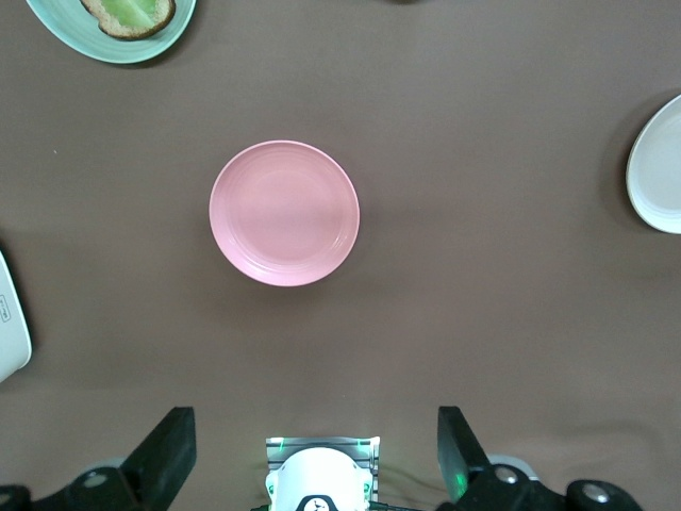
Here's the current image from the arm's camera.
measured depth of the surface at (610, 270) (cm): 61.4
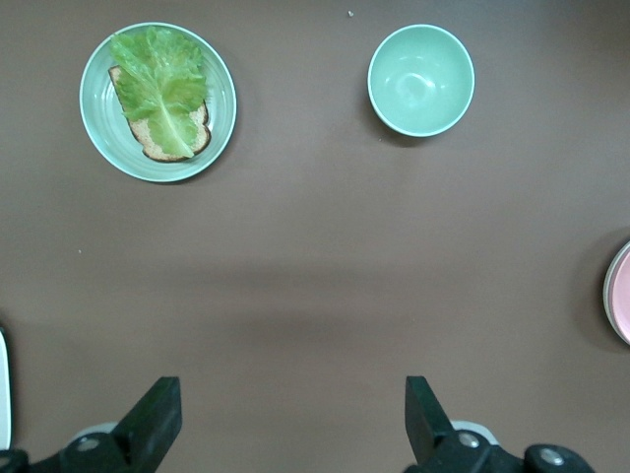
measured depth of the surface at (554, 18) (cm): 52.0
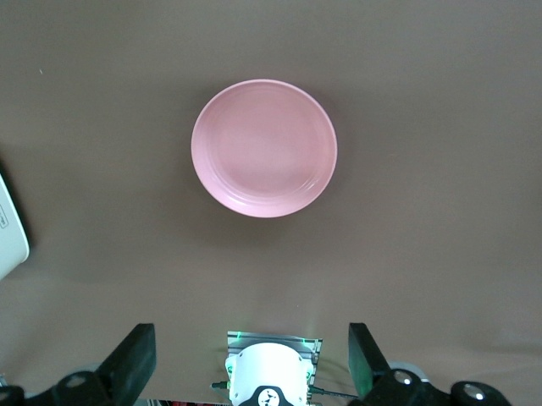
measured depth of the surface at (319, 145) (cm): 45.7
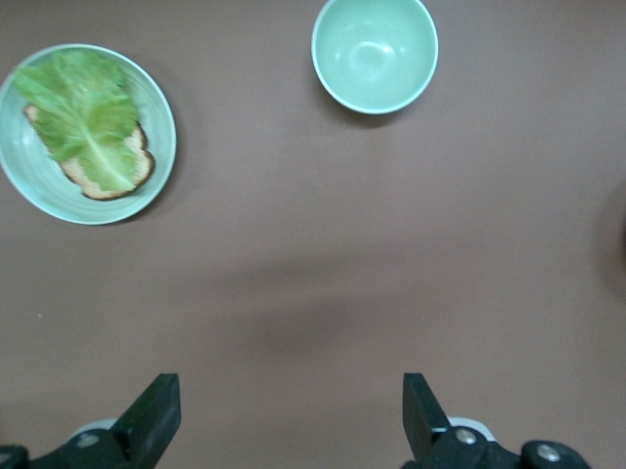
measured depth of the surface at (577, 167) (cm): 47.6
